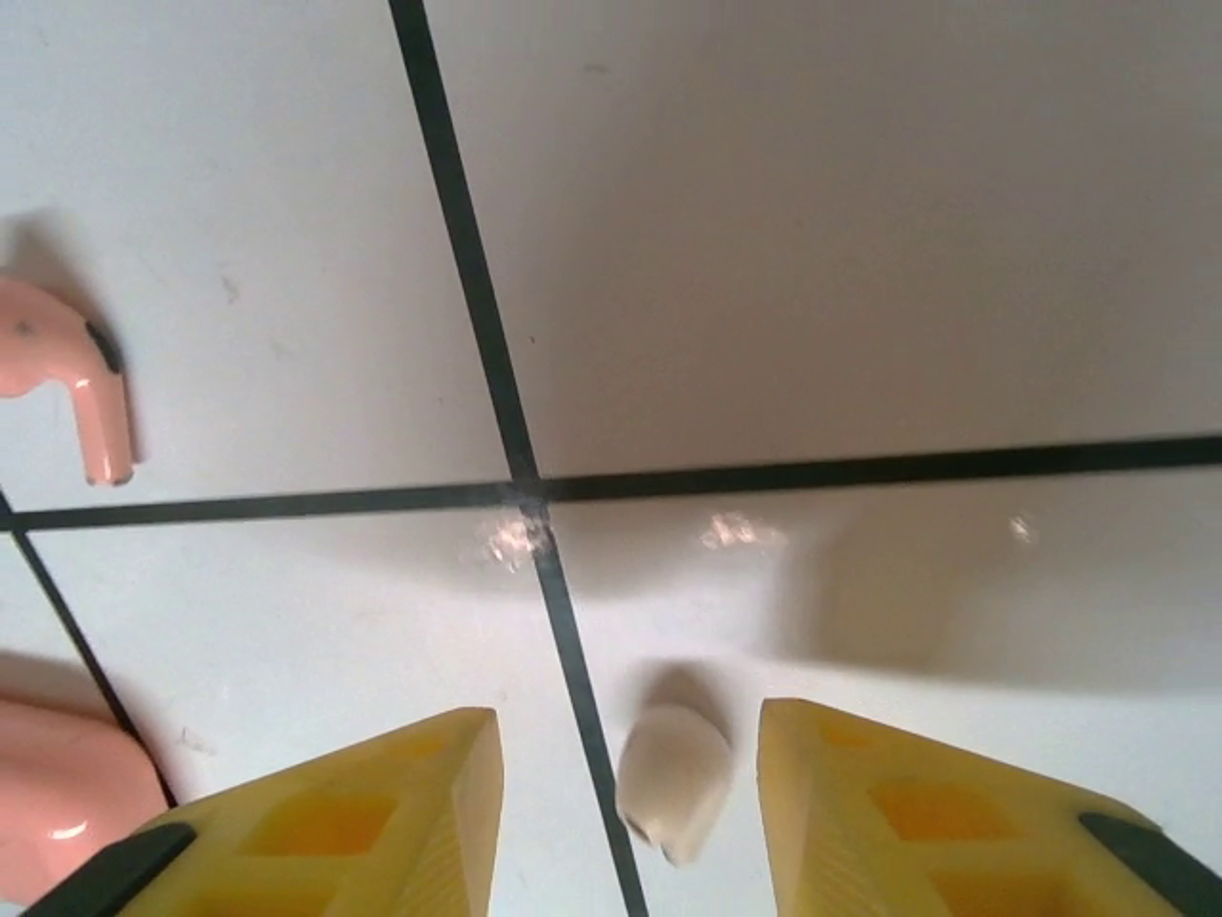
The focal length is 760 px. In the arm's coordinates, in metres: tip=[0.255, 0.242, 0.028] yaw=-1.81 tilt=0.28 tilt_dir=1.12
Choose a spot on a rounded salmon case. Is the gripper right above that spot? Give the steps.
Rounded salmon case: pixel (58, 786)
Where the gripper would land: (658, 659)
Gap right in the image ≈ -0.107 m
Gap up in the image ≈ -0.036 m
Image right, in the arm's axes = (cos(yaw), sin(yaw)) = (cos(-1.81), sin(-1.81)) = (-0.237, -0.972)
Image up, in the arm's axes = (-sin(yaw), cos(yaw)) = (0.972, -0.237)
Move = gap right × image right + gap up × image up = -0.107 × (-0.237, -0.972) + (-0.036) × (0.972, -0.237) = (-0.010, 0.113) m
Target = tip + move = (0.255, 0.242) + (-0.010, 0.113) = (0.245, 0.355) m
Length of the move = √((-0.010)² + 0.113²) = 0.113 m
Lined up (within 0.02 m)? 0.113 ≥ 0.02, so no
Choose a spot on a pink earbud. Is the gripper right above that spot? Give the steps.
Pink earbud: pixel (86, 392)
Where the gripper would land: (658, 659)
Gap right in the image ≈ -0.082 m
Gap up in the image ≈ 0.038 m
Image right, in the arm's axes = (cos(yaw), sin(yaw)) = (cos(-1.81), sin(-1.81)) = (-0.237, -0.972)
Image up, in the arm's axes = (-sin(yaw), cos(yaw)) = (0.972, -0.237)
Move = gap right × image right + gap up × image up = -0.082 × (-0.237, -0.972) + 0.038 × (0.972, -0.237) = (0.056, 0.071) m
Target = tip + move = (0.255, 0.242) + (0.056, 0.071) = (0.311, 0.313) m
Length of the move = √(0.056² + 0.071²) = 0.090 m
Lined up (within 0.02 m)? 0.090 ≥ 0.02, so no
